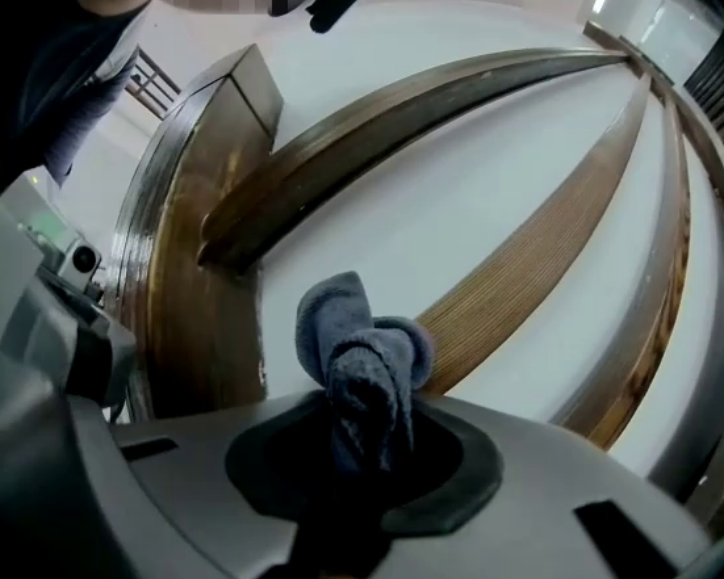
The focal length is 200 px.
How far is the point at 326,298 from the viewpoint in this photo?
0.11 meters

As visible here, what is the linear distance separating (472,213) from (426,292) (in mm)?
111

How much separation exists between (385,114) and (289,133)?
20.6 cm

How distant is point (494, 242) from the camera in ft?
0.64

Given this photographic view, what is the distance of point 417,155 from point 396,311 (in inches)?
7.70

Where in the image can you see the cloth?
(360, 356)

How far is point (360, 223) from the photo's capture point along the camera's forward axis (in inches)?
8.56

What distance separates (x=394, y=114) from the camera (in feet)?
0.53

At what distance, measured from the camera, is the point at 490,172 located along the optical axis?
0.675 feet

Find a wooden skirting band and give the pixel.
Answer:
(545,243)

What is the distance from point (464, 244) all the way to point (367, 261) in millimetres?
110

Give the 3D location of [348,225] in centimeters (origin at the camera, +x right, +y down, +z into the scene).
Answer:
(-1.5, -7.3, 21.9)

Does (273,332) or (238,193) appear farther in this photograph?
(273,332)

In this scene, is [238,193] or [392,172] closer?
[238,193]

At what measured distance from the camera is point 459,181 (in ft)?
0.69

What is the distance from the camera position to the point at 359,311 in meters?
0.11

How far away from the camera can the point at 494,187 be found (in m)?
0.20

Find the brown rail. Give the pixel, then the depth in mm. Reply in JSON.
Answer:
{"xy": [388, 110], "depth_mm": 156}

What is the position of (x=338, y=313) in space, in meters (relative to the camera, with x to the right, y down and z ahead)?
(-0.013, 0.013, 0.107)
